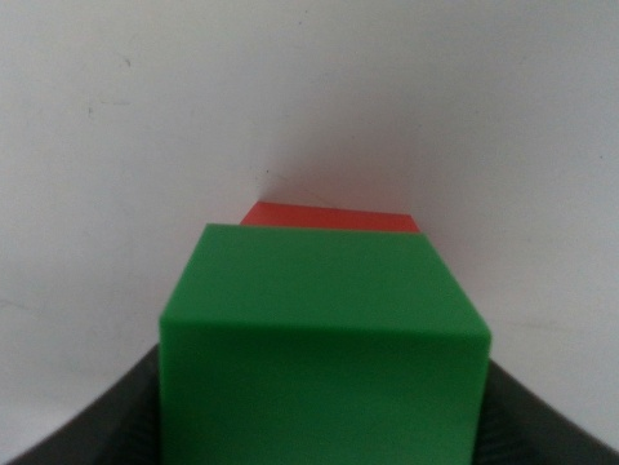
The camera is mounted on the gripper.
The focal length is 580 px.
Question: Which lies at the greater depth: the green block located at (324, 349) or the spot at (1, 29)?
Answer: The spot at (1, 29).

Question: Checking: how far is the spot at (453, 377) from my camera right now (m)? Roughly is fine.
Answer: 0.09 m.

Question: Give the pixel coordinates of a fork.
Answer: Not found.

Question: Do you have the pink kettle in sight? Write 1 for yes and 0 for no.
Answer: 0

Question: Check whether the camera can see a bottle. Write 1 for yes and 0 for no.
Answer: 0

